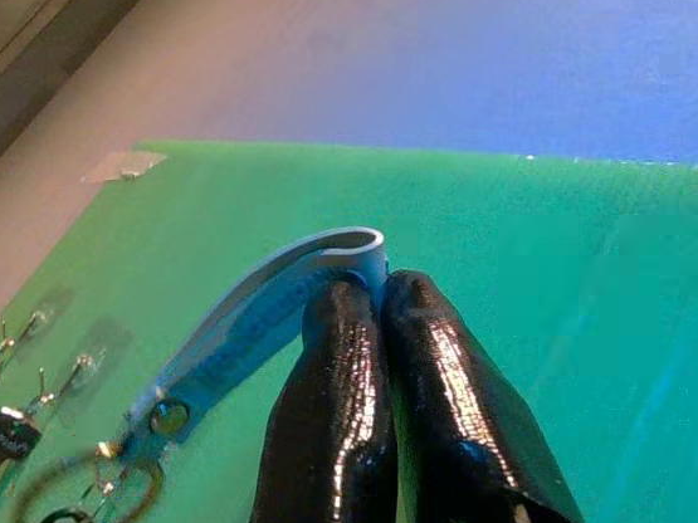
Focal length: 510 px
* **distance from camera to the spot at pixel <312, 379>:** 6.7 centimetres
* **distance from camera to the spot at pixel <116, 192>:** 41.0 centimetres
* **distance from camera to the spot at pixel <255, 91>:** 36.9 centimetres
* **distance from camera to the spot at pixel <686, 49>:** 17.2 centimetres
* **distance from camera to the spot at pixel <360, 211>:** 21.1 centimetres
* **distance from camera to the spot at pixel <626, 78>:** 17.7 centimetres
